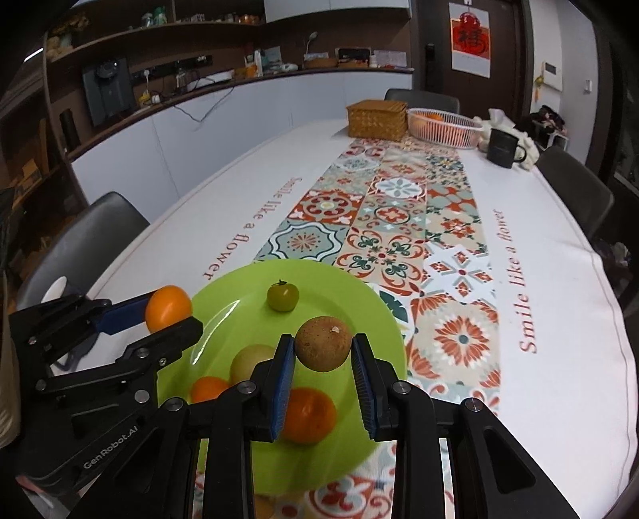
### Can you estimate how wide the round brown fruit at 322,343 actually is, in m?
0.025 metres.

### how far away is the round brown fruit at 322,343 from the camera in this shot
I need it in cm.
10.3 centimetres.

